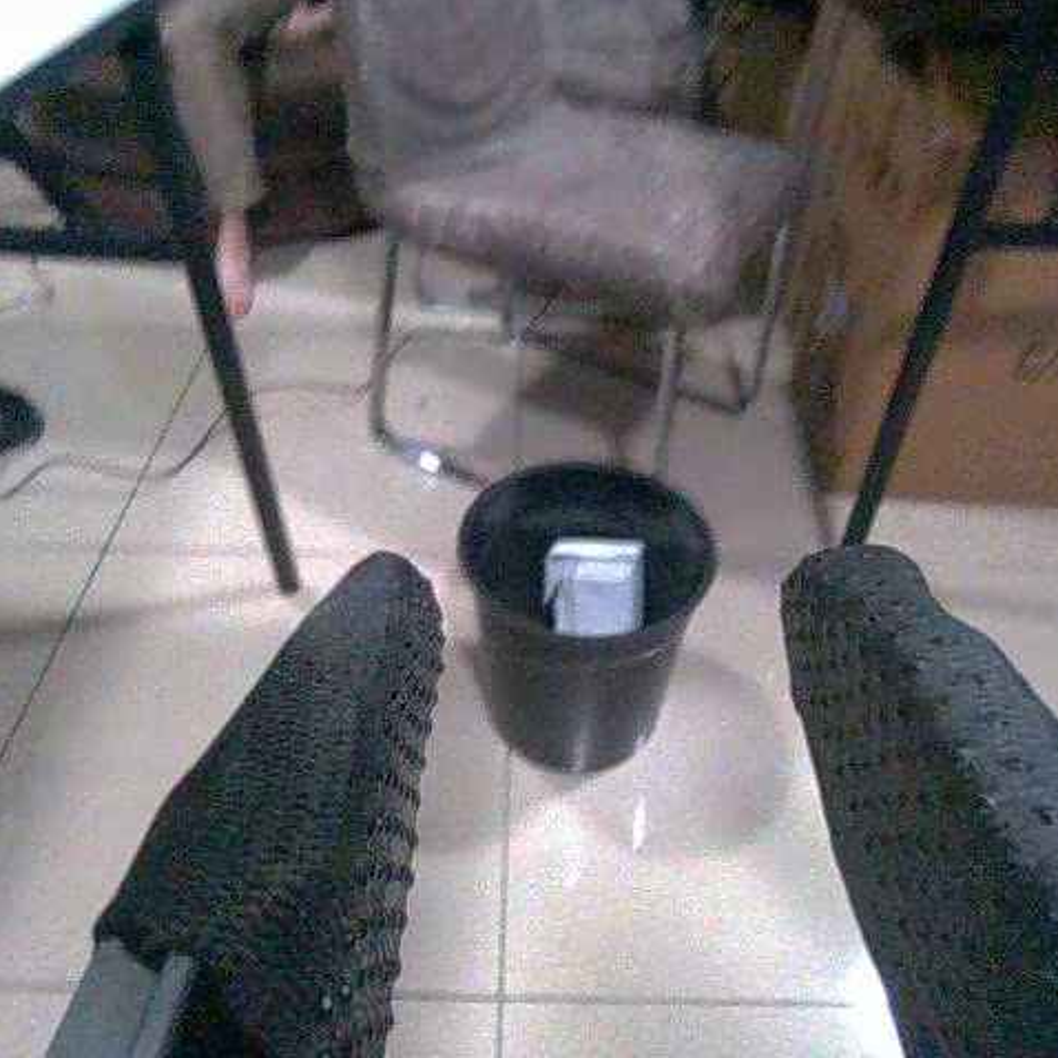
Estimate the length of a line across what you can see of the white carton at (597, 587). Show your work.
True size ≈ 11.4 cm
Edges: (543, 587), (645, 587)
Size in the image = 645 − 543 = 102 px
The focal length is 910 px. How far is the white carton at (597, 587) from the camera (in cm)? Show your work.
Depth = focal length × true size ÷ size in the image = 910 × 11.4 ÷ 102 = 101.7 cm
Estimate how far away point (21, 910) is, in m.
0.877
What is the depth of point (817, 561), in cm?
10.3
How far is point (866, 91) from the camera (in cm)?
120.9
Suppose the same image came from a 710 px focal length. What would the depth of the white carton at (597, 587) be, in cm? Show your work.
Depth = focal length × true size ÷ size in the image = 710 × 11.4 ÷ 102 = 79.4 cm
